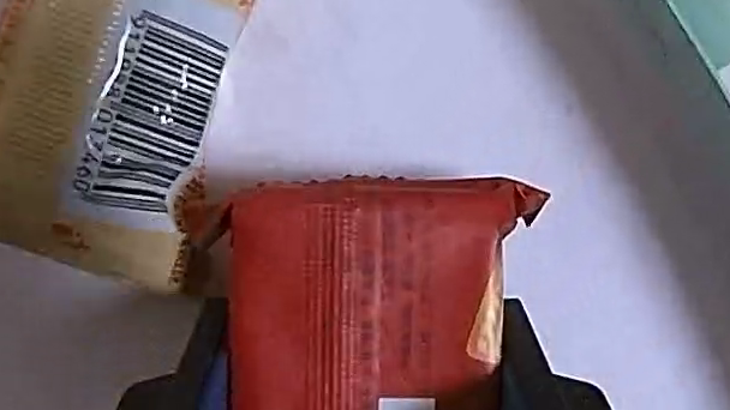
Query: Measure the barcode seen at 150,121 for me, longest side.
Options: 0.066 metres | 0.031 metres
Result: 0.031 metres
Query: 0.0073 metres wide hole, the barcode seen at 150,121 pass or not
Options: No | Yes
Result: No
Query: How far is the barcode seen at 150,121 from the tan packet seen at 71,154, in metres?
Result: 0.014 metres.
